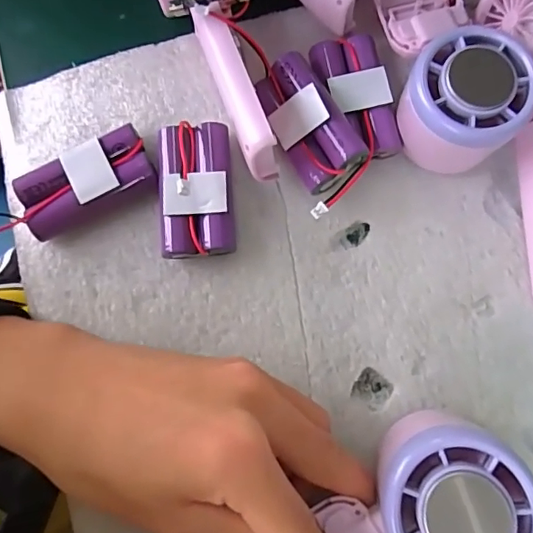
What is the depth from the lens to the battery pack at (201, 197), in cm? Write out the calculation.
Opposite edges: (183, 121), (191, 257)
Physical size across the line of sight ≈ 6.9 cm
Size in pixels = √((191 − 183)² + (257 − 121)²) = 136 px
Focal length ≈ 510 px
Distance = focal length × physical size / size in pixels = 510 × 6.9 / 136 = 25.9 cm
